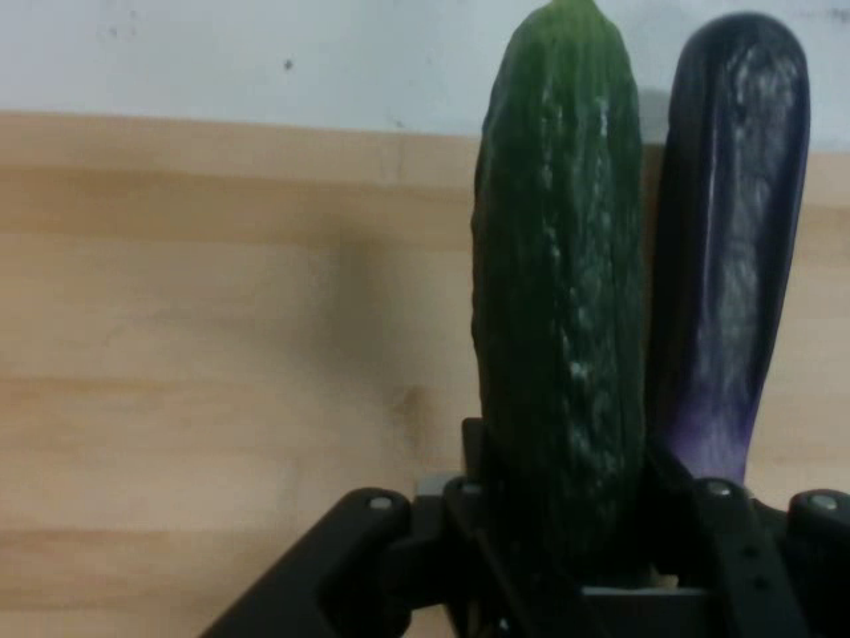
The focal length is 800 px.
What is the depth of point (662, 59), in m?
0.325
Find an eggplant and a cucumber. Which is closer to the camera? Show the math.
Eggplant: pixel (727, 265), depth ~ 25.2 cm
Cucumber: pixel (559, 293), depth ~ 13.8 cm
Compare the depths: 13.8 < 25.2
Closer to the camera: cucumber
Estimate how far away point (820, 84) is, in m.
0.327
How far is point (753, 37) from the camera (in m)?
0.262
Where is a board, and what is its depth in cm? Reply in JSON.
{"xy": [199, 334], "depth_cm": 27.2}
